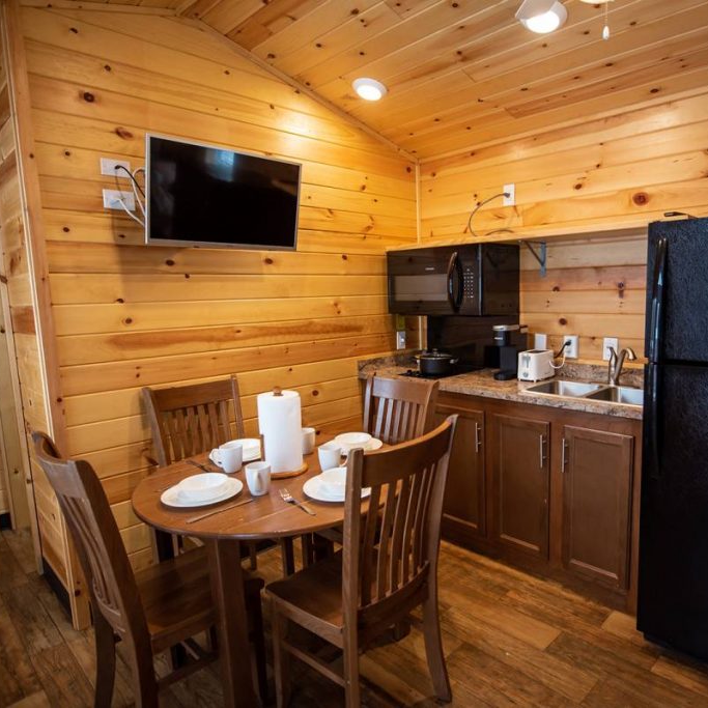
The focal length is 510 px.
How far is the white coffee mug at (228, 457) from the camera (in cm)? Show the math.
Opposite edges: (227, 441), (227, 474)
Physical span ≈ 11.8 cm
Apparent span = 474 - 441 = 33 px
Depth = focal length · physical span / apparent span = 510 · 11.8 / 33 = 182.4 cm
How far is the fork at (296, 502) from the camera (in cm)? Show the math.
Opposite edges: (279, 490), (312, 515)
Physical span ≈ 13.1 cm
Apparent span = √((312 - 279)² + (515 - 490)²) = 41 px
Depth = focal length · physical span / apparent span = 510 · 13.1 / 41 = 163.0 cm
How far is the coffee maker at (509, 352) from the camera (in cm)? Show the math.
Opposite edges: (515, 324), (497, 379)
Physical span ≈ 33.3 cm
Apparent span = √((515 - 497)² + (379 - 324)²) = 58 px
Depth = focal length · physical span / apparent span = 510 · 33.3 / 58 = 292.8 cm
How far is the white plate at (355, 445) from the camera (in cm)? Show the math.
Opposite edges: (337, 446), (383, 444)
Physical span ≈ 18.3 cm
Apparent span = √((383 - 337)² + (446 - 444)²) = 46 px
Depth = focal length · physical span / apparent span = 510 · 18.3 / 46 = 202.9 cm
